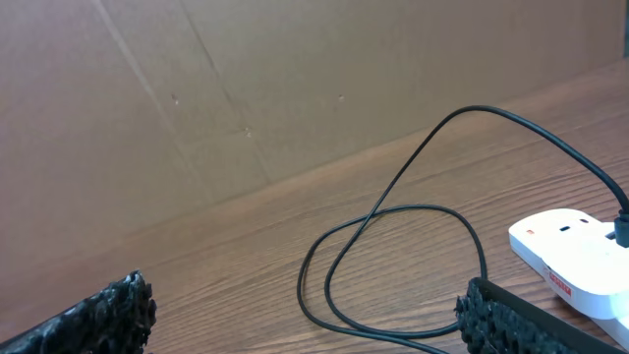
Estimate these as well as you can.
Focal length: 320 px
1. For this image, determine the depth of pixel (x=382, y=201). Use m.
0.455 m.
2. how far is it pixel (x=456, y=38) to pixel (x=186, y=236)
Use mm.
606 mm.
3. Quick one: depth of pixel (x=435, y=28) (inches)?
21.2 in.
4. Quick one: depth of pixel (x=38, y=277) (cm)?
72.2 cm.
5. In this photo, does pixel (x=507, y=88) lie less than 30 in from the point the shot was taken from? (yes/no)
Yes.
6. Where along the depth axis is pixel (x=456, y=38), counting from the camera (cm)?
54.6 cm.
